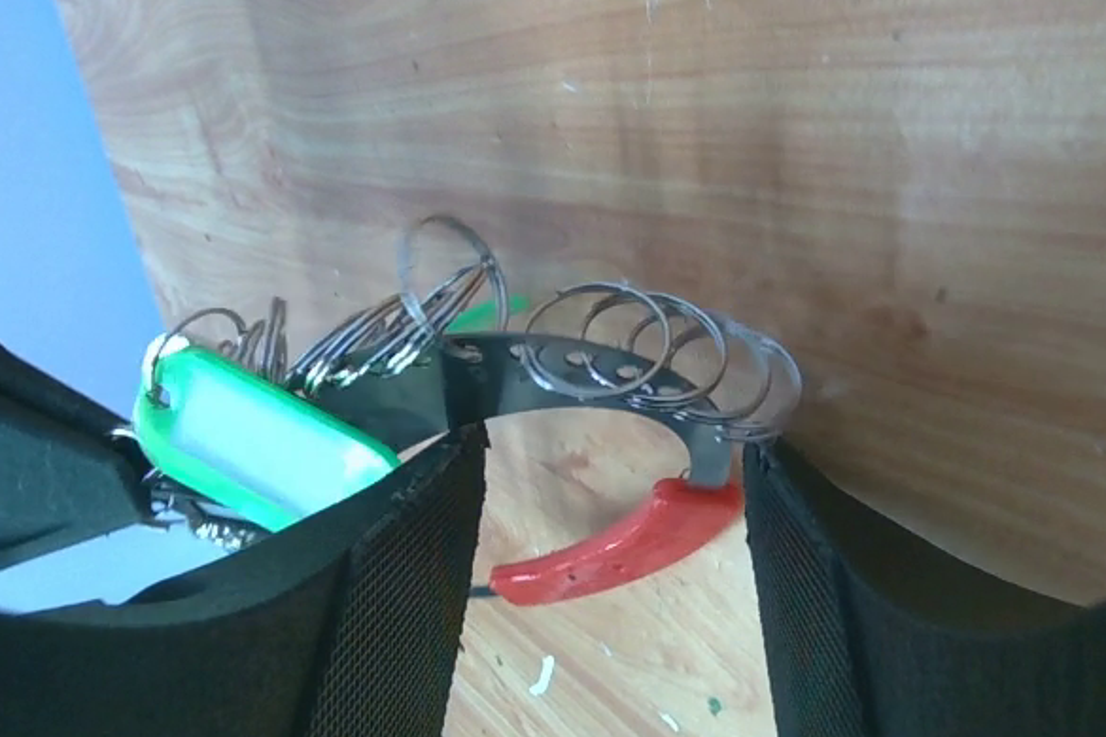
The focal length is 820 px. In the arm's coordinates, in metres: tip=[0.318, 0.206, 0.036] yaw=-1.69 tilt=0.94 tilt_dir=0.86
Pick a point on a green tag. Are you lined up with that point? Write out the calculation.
Green tag: pixel (239, 441)
Where the gripper would land if lowered straight down: (696, 404)
Error right in the picture ~ -0.023 m
Error up in the picture ~ 0.011 m (as if seen from straight overhead; perspective puts the point's pixel below the landing spot)
Picture right, in the arm's axes = (cos(yaw), sin(yaw)) = (cos(-1.69), sin(-1.69)) = (-0.119, -0.993)
Picture up, in the arm's axes = (-sin(yaw), cos(yaw)) = (0.993, -0.119)
Move = error right * picture right + error up * picture up = -0.023 * (-0.119, -0.993) + 0.011 * (0.993, -0.119) = (0.014, 0.022) m
Target = tip + move = (0.318, 0.206) + (0.014, 0.022) = (0.332, 0.228) m
Distance to move = sqrt(0.014**2 + 0.022**2) = 0.026 m
Lined up (within 0.02 m)? 0.026 >= 0.02, so no
